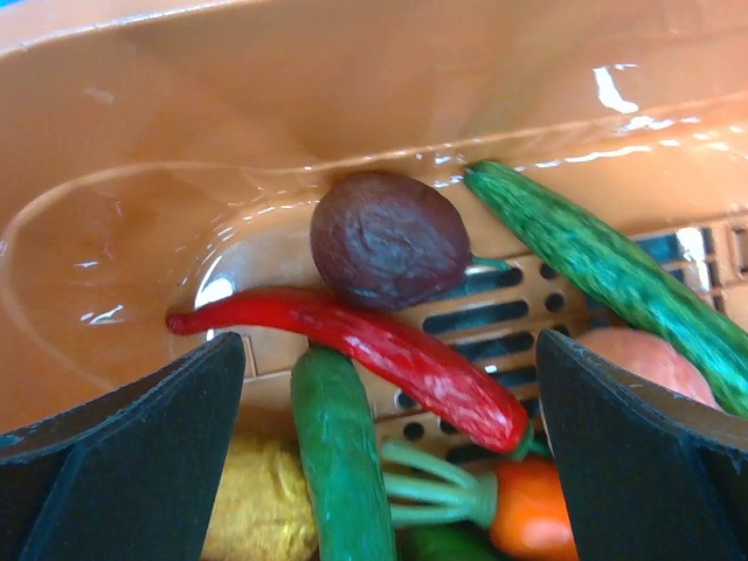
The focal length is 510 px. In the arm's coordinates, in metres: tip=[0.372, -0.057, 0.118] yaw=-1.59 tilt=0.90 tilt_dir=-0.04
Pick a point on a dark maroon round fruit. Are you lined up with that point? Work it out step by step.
Dark maroon round fruit: pixel (392, 256)
Going straight down, the gripper lands at: (385, 330)
Error right in the picture ≈ 0.002 m
Error up in the picture ≈ 0.029 m
Picture right, in the arm's axes = (cos(yaw), sin(yaw)) = (cos(-1.59), sin(-1.59)) = (-0.019, -1.000)
Picture up, in the arm's axes = (-sin(yaw), cos(yaw)) = (1.000, -0.019)
Move = error right · picture right + error up · picture up = 0.002 · (-0.019, -1.000) + 0.029 · (1.000, -0.019) = (0.029, -0.003) m
Target = tip + move = (0.372, -0.057) + (0.029, -0.003) = (0.401, -0.060) m
Length of the move = √(0.029² + (-0.003)²) = 0.029 m
Lined up (within 0.02 m)? 0.029 ≥ 0.02, so no
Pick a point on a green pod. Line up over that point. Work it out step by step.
Green pod: pixel (577, 244)
Going straight down, the gripper lands at: (385, 330)
Error right in the picture ≈ 0.078 m
Error up in the picture ≈ 0.035 m
Picture right, in the arm's axes = (cos(yaw), sin(yaw)) = (cos(-1.59), sin(-1.59)) = (-0.019, -1.000)
Picture up, in the arm's axes = (-sin(yaw), cos(yaw)) = (1.000, -0.019)
Move = error right · picture right + error up · picture up = 0.078 · (-0.019, -1.000) + 0.035 · (1.000, -0.019) = (0.034, -0.079) m
Target = tip + move = (0.372, -0.057) + (0.034, -0.079) = (0.406, -0.136) m
Length of the move = √(0.034² + (-0.079)²) = 0.086 m
Lined up to begin with (within 0.02 m)? 0.086 ≥ 0.02, so no
